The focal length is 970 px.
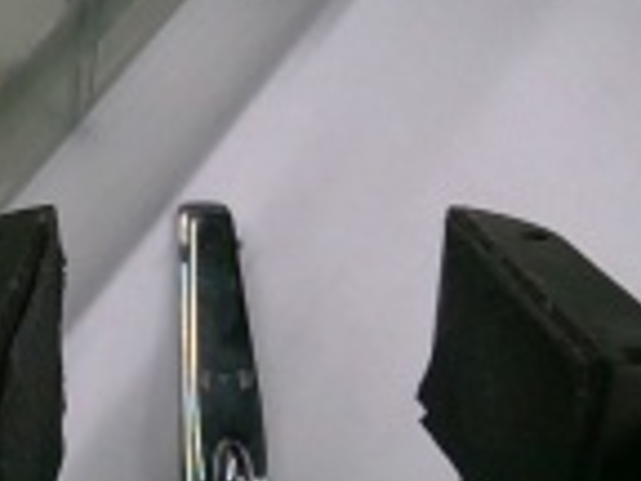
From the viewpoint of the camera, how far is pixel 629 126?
0.194m

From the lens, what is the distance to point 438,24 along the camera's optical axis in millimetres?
192

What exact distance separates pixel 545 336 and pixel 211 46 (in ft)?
0.367

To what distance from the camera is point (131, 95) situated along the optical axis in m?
0.170

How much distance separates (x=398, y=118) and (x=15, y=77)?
81mm

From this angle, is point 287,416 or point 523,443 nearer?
point 523,443

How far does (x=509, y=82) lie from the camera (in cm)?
19.1

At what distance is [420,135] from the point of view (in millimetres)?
182

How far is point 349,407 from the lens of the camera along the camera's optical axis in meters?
0.159

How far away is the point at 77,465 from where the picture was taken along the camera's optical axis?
0.144m

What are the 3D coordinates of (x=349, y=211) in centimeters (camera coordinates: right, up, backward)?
(0.4, 0.5, -17.2)

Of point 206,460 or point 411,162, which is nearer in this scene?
point 206,460

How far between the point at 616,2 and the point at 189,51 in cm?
8.8

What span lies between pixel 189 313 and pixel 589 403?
0.085 m

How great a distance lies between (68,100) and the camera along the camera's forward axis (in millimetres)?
147

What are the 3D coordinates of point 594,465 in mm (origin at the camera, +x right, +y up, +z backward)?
(21, -17, -77)

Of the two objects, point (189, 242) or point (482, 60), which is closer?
point (189, 242)

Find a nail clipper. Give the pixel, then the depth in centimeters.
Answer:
(220,376), 14.5 centimeters
